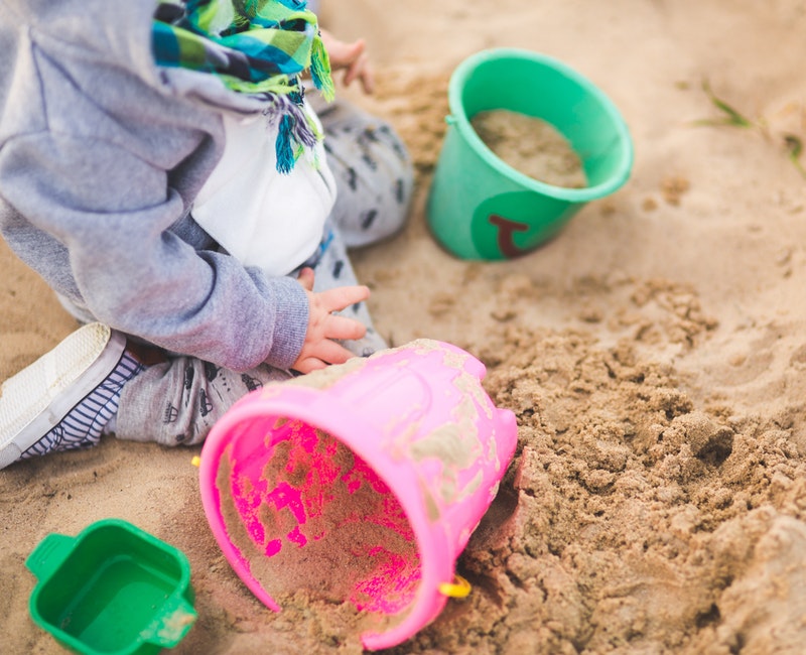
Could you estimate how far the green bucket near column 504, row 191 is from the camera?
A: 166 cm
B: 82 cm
B
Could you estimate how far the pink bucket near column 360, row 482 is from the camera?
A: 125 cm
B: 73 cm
B
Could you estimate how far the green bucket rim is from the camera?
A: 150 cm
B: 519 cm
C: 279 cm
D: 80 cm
D
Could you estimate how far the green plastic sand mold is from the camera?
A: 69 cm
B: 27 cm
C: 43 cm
A
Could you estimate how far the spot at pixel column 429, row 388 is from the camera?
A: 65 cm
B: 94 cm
A
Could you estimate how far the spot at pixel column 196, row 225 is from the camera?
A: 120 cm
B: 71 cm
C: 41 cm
B
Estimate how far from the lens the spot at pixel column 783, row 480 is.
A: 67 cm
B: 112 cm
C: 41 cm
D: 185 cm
A
